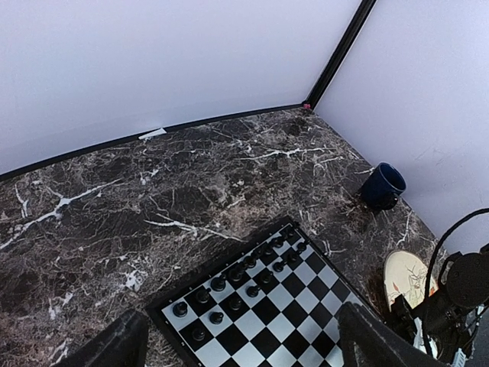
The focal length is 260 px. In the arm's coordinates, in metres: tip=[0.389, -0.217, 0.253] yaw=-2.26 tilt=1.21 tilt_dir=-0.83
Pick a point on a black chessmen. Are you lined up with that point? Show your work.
Black chessmen: pixel (180, 309)
Going straight down, the gripper lands at: (175, 364)
Error right in the picture ≈ -0.002 m
Error up in the picture ≈ 0.063 m
Picture right, in the arm's axes = (cos(yaw), sin(yaw)) = (cos(-2.26), sin(-2.26)) = (-0.636, -0.772)
Picture up, in the arm's axes = (-sin(yaw), cos(yaw)) = (0.772, -0.636)
Move = error right × picture right + error up × picture up = -0.002 × (-0.636, -0.772) + 0.063 × (0.772, -0.636) = (0.050, -0.039) m
Target = tip + move = (0.389, -0.217) + (0.050, -0.039) = (0.439, -0.256) m
Length of the move = √(0.050² + (-0.039)²) = 0.063 m
Lined up (within 0.02 m)? 0.063 ≥ 0.02, so no
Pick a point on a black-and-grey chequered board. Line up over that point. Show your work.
Black-and-grey chequered board: pixel (286, 326)
Going straight down, the gripper lands at: (175, 364)
Error right in the picture ≈ 0.142 m
Error up in the picture ≈ 0.056 m
Picture right, in the arm's axes = (cos(yaw), sin(yaw)) = (cos(-2.26), sin(-2.26)) = (-0.636, -0.772)
Picture up, in the arm's axes = (-sin(yaw), cos(yaw)) = (0.772, -0.636)
Move = error right × picture right + error up × picture up = 0.142 × (-0.636, -0.772) + 0.056 × (0.772, -0.636) = (-0.047, -0.145) m
Target = tip + move = (0.389, -0.217) + (-0.047, -0.145) = (0.342, -0.362) m
Length of the move = √((-0.047)² + (-0.145)²) = 0.152 m
Lined up already (within 0.02 m)? 0.152 ≥ 0.02, so no
